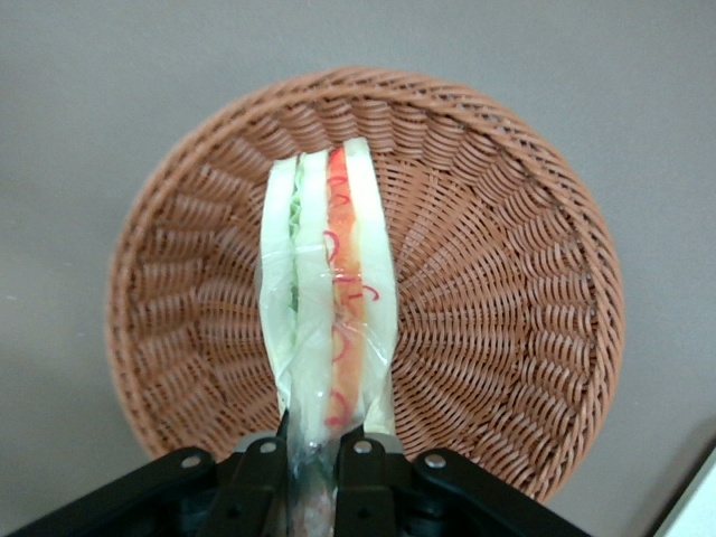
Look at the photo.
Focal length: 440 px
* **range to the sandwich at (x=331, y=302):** 151 millimetres
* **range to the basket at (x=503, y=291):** 280 millimetres
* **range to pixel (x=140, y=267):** 247 millimetres
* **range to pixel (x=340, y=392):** 135 millimetres
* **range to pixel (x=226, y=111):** 224 millimetres
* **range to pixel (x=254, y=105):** 225 millimetres
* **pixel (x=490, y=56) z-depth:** 271 millimetres
